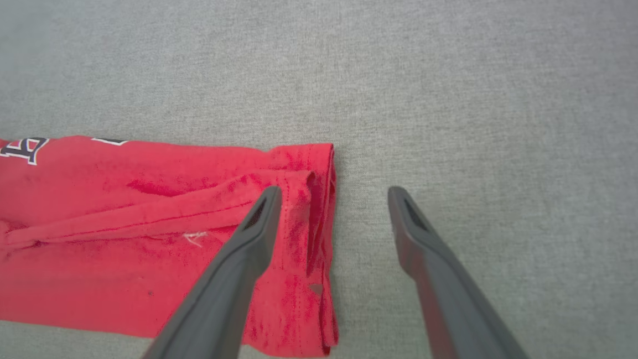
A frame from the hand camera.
Question: Can you tell how far the hem located at <310, 242> is from the camera? No need to be exact. Say it as you would aloud.
Answer: Fifteen centimetres.

Question: Can you tell how far the spot at <268, 51> is from the camera? No need to be exact. Say it as you would aloud.
Answer: Twenty centimetres.

Question: Can you tell how far the spot at <285, 325> is from the camera? No need to be exact. Say it as you would aloud.
Answer: Fifteen centimetres.

Question: Can you tell how far the spot at <334, 236> is from the camera? No need to be exact. Say it as you would aloud.
Answer: Sixteen centimetres.

